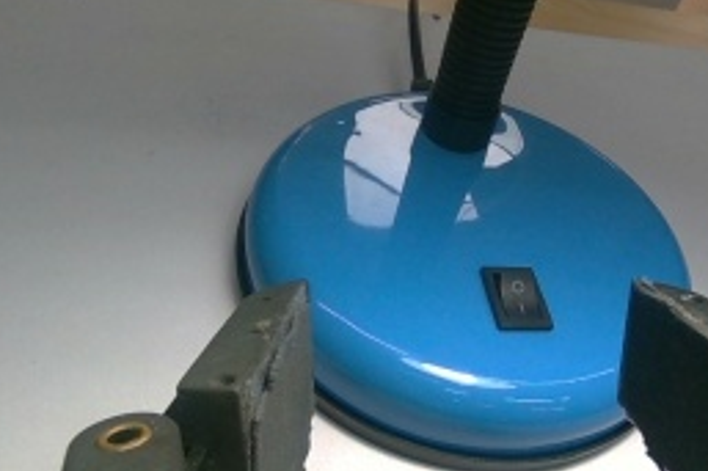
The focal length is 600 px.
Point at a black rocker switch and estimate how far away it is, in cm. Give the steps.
Position in the image: (516, 298)
Edges: (488, 298), (544, 298)
Span in the image = 544 - 488 = 56 px
Actual span ≈ 1.5 cm
Distance from the camera = focal length · actual span / span in the image = 600 · 1.5 / 56 = 16.1 cm
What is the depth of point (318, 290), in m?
0.151
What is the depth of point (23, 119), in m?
0.204
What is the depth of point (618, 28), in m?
0.375
